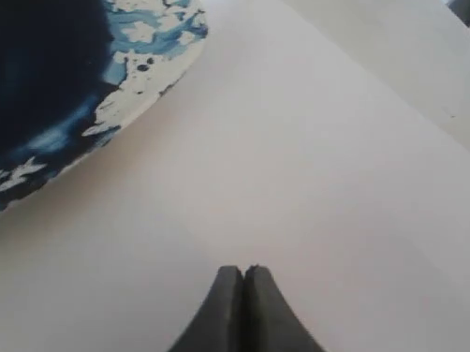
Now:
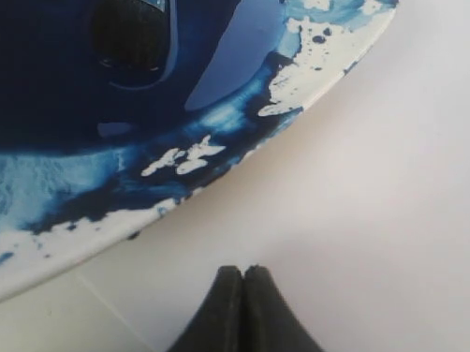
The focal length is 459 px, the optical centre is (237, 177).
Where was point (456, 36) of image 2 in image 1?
[278, 56]
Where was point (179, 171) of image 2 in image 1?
[0, 189]
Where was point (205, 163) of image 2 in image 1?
[25, 180]
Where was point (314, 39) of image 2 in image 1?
[138, 68]
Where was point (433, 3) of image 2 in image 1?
[257, 29]
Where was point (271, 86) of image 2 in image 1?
[98, 110]
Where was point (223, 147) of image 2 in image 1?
[44, 165]
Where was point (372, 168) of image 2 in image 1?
[201, 171]
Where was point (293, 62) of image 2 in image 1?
[119, 88]
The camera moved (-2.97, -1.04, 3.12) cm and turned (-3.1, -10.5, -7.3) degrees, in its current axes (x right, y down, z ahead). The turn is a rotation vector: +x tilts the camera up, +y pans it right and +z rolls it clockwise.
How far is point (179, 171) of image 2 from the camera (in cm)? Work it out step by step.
In image 1: (0, 189)
Lens distortion: small
With the camera's turn undone = (0, 189) rotated by (3.1, 10.5, 7.3) degrees = (100, 141)
Shift in x = 100 − 179 = -79 px
Pixels from centre = 100 − 237 = -137 px
Depth = (focal length × move right − pixels from centre × move ahead) ÷ shift = (459 × (-2.97) − (-137) × 3.12) ÷ (-79) = (-1363.23 − (-427.44)) ÷ (-79) = -935.79 ÷ (-79) = 11.8 cm
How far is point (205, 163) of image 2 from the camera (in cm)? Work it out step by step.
In image 1: (25, 180)
Lens distortion: small
With the camera's turn undone = (25, 180) rotated by (3.1, 10.5, 7.3) degrees = (122, 136)
Shift in x = 122 − 205 = -83 px
Pixels from centre = 122 − 237 = -115 px
Depth = (focal length × move right − pixels from centre × move ahead) ÷ shift = (459 × (-2.97) − (-115) × 3.12) ÷ (-83) = (-1363.23 − (-358.8)) ÷ (-83) = -1004.43 ÷ (-83) = 12.1 cm
